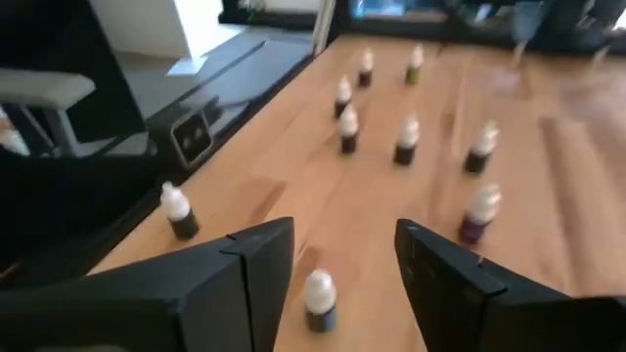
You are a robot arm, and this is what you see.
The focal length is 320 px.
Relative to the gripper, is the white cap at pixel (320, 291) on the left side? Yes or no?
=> yes
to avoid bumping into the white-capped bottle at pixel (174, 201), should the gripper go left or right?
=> right
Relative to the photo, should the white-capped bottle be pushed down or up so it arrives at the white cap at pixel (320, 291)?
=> down
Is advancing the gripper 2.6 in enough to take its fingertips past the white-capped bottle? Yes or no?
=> no
